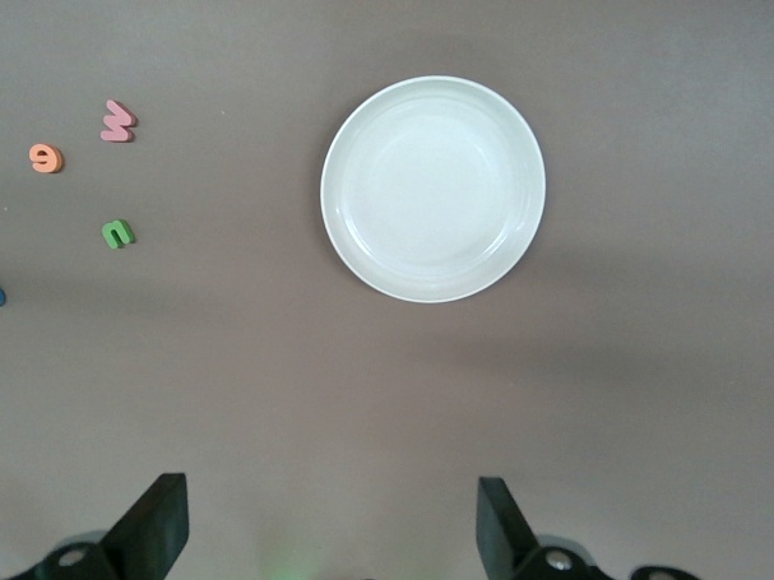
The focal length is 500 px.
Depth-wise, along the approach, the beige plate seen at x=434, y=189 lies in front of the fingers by 306 mm.
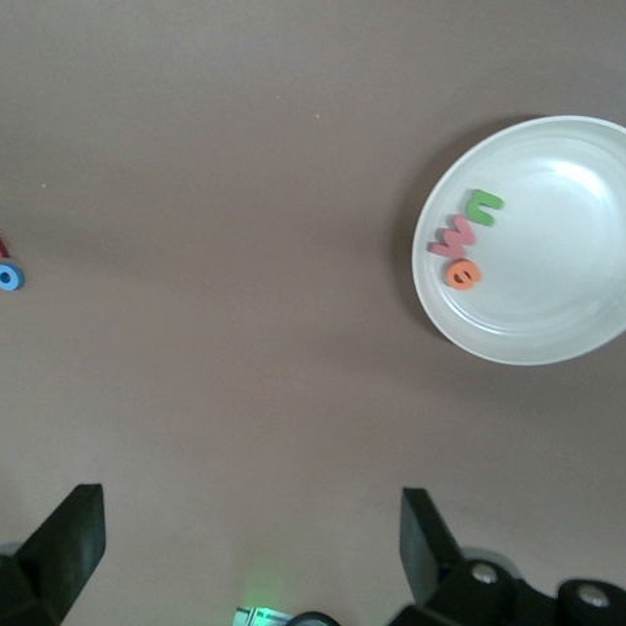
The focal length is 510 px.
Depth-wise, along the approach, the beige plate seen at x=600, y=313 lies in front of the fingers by 253 mm.
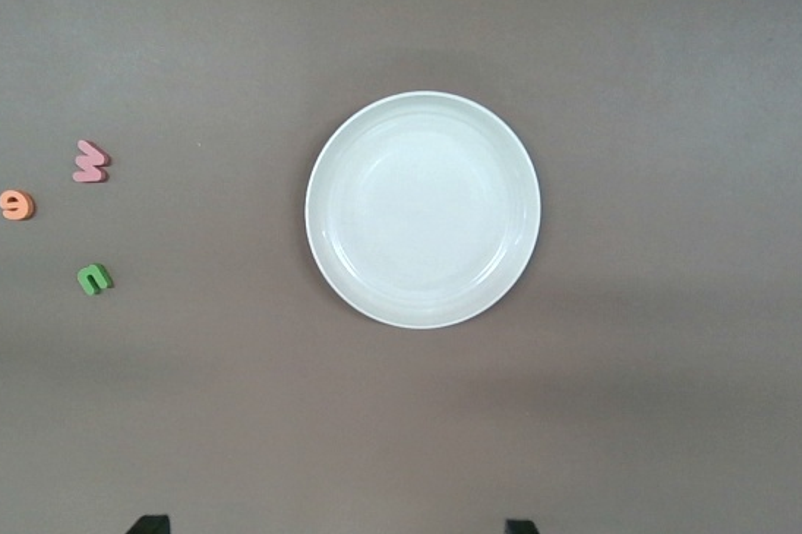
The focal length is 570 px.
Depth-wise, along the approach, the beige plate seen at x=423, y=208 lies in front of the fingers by 347 mm.
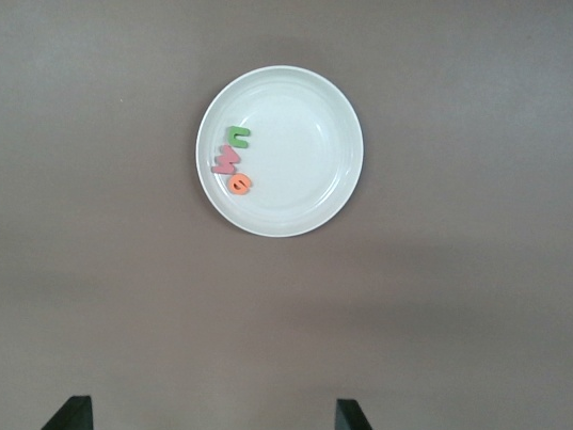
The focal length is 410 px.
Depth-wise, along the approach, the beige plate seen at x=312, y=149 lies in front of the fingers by 360 mm.
